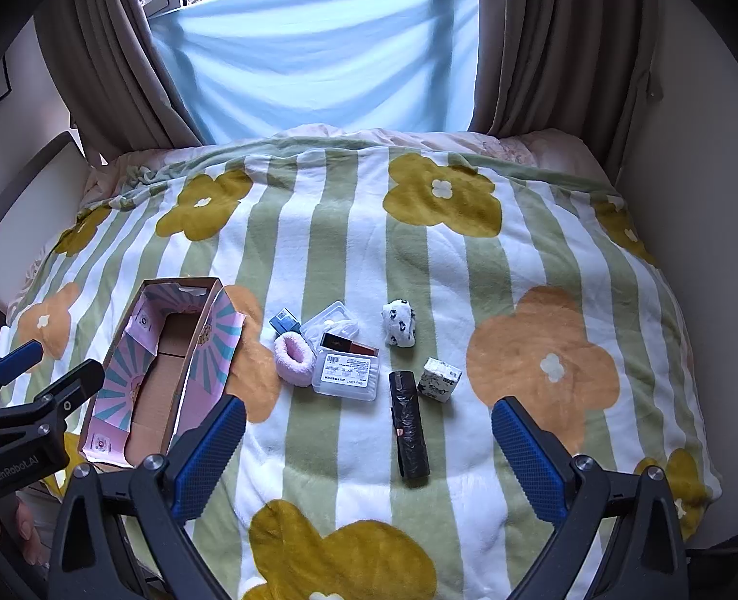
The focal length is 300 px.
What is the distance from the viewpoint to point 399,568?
0.716 ft

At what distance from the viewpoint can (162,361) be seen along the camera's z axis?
418mm

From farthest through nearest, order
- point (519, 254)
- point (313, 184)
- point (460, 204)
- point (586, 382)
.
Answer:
point (313, 184), point (460, 204), point (519, 254), point (586, 382)

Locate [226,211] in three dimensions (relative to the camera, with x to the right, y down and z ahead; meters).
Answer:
(-0.311, -0.197, 0.576)

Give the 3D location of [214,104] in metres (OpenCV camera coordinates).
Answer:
(-0.581, -0.753, 0.830)

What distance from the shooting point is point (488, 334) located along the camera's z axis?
0.44m

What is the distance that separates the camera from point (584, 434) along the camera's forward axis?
0.32 m

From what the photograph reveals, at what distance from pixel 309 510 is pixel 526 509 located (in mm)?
272

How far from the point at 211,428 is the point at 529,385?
0.42 m

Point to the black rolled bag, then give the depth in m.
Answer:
(409,423), 0.353 m

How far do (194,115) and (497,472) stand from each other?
1358 millimetres

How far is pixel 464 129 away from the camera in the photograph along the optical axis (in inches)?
34.67

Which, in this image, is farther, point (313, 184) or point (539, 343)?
point (313, 184)

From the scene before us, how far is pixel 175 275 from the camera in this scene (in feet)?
1.67

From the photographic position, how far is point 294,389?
40.3cm

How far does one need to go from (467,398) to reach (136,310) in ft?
1.78

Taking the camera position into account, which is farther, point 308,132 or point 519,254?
point 308,132

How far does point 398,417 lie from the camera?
362mm
